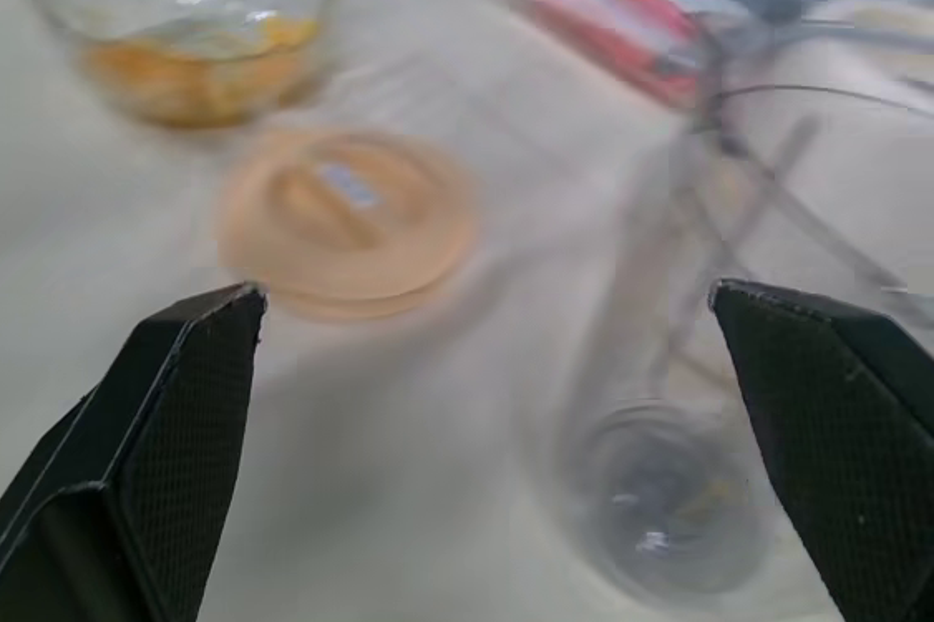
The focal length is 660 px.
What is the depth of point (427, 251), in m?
0.32
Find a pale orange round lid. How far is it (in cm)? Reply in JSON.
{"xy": [345, 216], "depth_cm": 32.6}
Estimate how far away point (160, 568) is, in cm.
6.4
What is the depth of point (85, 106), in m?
0.38
